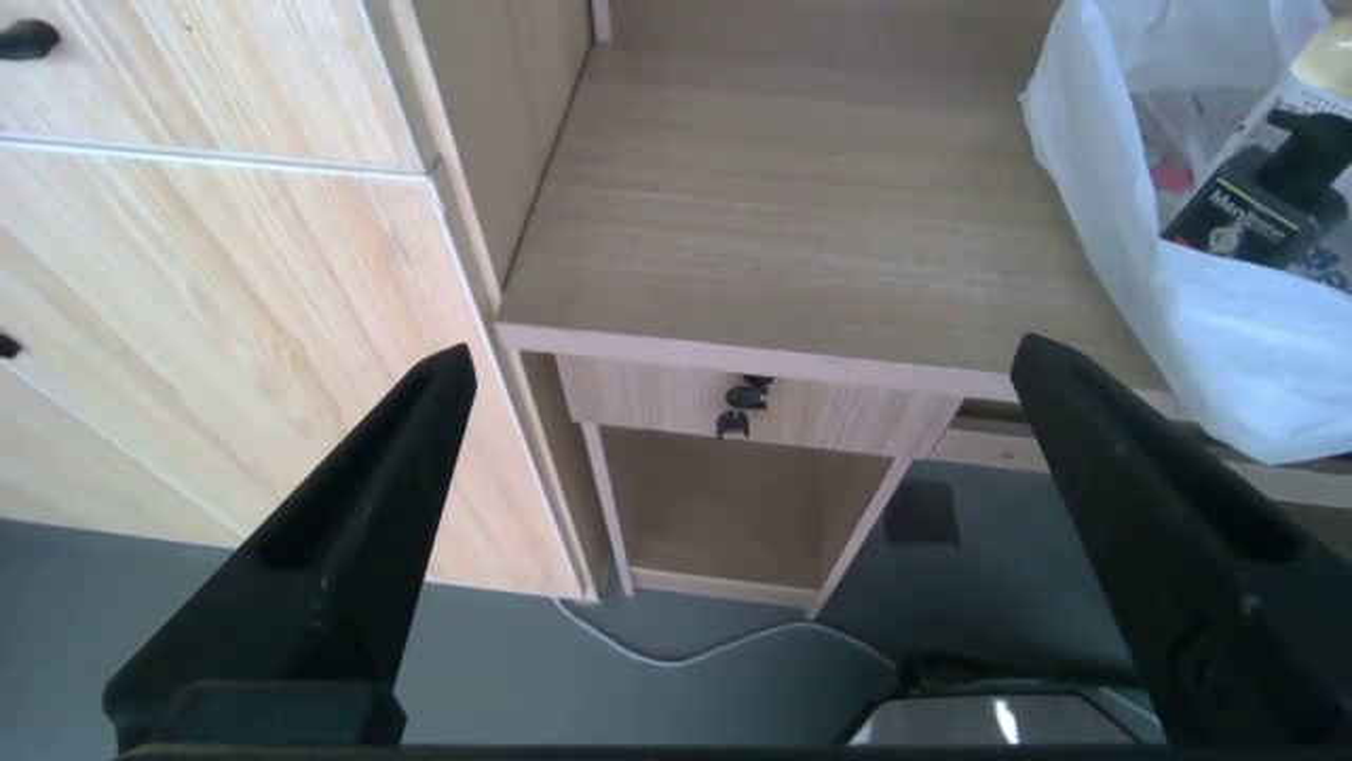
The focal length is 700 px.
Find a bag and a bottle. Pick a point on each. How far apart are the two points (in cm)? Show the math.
Bag: pixel (1241, 326), depth ≈ 34.0 cm
Bottle: pixel (1264, 208), depth ≈ 37.7 cm
Difference across the image ≈ 8.2 cm
Depth difference = 37.7 - 34.0 = 3.7 cm
Straight-line distance = √(difference across the image² + depth difference²) = √(8.2² + 3.7²) = 9.0 cm
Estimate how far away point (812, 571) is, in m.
0.941
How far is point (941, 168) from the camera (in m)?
0.525
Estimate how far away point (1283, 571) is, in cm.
7.6
